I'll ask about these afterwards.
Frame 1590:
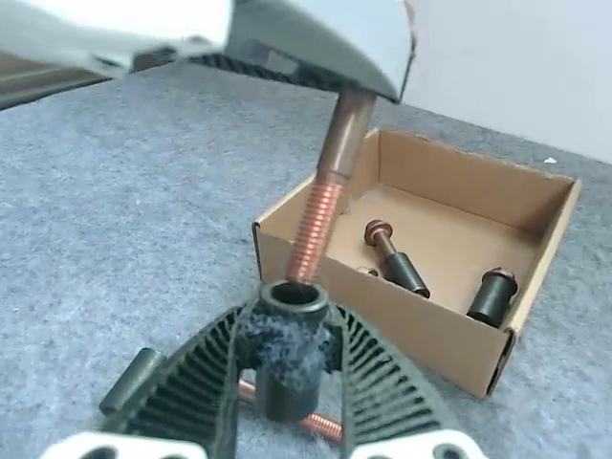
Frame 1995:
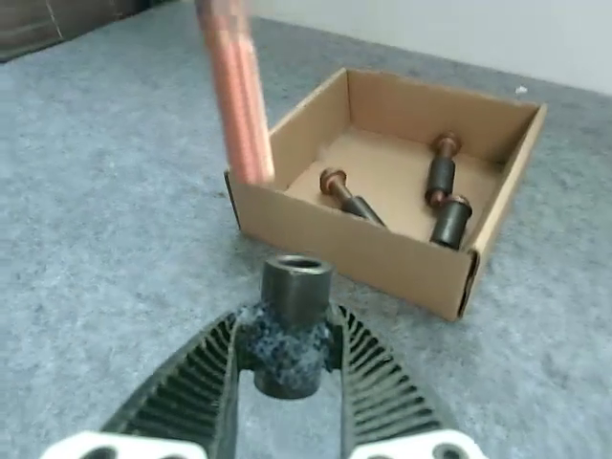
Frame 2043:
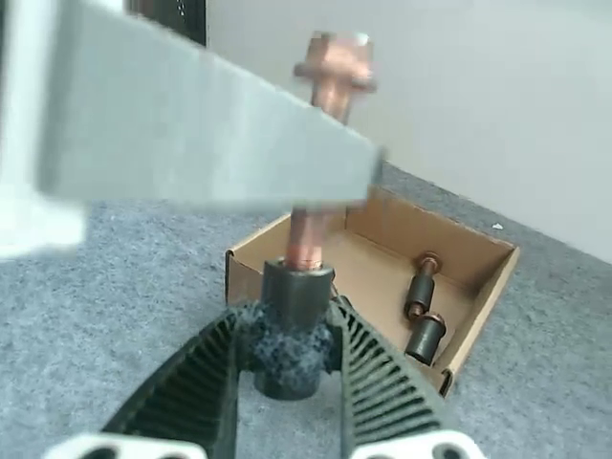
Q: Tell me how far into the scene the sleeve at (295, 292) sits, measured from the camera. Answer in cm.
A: 10.3 cm
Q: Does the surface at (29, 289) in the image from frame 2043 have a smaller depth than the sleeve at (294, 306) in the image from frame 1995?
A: No
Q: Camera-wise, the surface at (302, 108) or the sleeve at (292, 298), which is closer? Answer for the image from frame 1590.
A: The sleeve at (292, 298)
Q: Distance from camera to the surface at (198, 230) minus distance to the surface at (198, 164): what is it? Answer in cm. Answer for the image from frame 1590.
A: -8.4 cm
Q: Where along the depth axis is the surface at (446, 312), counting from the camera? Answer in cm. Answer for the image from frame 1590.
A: 20.1 cm
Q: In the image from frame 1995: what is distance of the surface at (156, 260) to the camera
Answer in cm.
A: 28.1 cm
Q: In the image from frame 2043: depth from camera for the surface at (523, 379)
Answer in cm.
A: 28.4 cm
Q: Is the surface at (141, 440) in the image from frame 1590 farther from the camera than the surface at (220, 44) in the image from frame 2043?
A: No
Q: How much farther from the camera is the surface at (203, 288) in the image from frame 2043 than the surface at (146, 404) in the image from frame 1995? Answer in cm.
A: 23.4 cm
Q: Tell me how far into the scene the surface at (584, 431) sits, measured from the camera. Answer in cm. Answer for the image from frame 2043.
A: 25.5 cm
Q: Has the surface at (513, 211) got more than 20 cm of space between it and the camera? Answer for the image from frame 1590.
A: Yes
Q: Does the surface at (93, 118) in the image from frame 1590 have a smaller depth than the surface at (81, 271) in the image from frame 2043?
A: No
